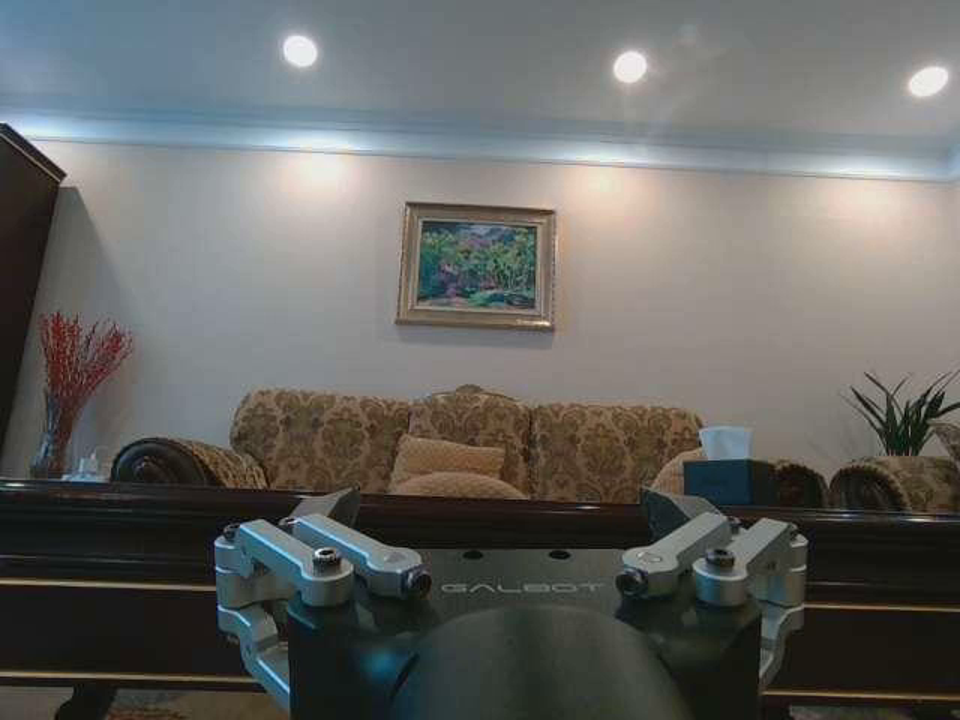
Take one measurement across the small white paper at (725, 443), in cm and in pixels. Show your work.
True size ≈ 8.9 cm
Edge pixels: (701, 443), (750, 443)
Apparent size = 750 − 701 = 49 px
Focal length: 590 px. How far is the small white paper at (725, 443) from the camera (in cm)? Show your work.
Depth = focal length × true size / apparent size = 590 × 8.9 / 49 = 107.2 cm
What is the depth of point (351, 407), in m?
2.50
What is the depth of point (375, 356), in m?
2.83
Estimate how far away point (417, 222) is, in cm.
299.2
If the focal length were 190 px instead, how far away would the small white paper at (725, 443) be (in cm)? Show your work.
Depth = focal length × true size / apparent size = 190 × 8.9 / 49 = 34.5 cm
